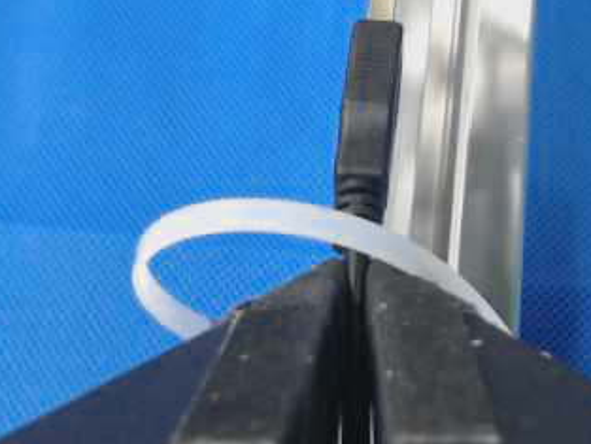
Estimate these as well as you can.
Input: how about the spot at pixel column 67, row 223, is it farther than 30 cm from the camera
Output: nope
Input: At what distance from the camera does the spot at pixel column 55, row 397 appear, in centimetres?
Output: It's roughly 22.6 cm from the lens.
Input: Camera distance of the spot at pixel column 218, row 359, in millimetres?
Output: Somewhere near 106 mm.
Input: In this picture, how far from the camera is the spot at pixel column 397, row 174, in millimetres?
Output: Depth: 212 mm.
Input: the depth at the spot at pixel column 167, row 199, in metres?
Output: 0.243 m, roughly.
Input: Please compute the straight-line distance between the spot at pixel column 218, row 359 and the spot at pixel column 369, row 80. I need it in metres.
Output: My estimate is 0.068 m.
